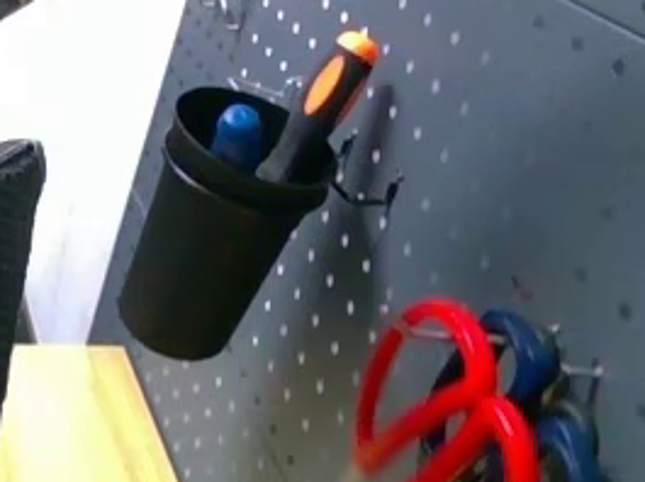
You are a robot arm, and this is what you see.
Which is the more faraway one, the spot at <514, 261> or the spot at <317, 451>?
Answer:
the spot at <317, 451>
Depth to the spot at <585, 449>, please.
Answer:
13.8 inches
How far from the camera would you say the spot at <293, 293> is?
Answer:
22.2 inches
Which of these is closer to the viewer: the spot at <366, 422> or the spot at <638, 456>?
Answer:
the spot at <638, 456>
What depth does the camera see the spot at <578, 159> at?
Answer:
14.5 inches
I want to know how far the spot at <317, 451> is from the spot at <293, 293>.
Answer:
3.5 inches
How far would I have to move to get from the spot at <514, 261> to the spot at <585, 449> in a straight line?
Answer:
3.2 inches
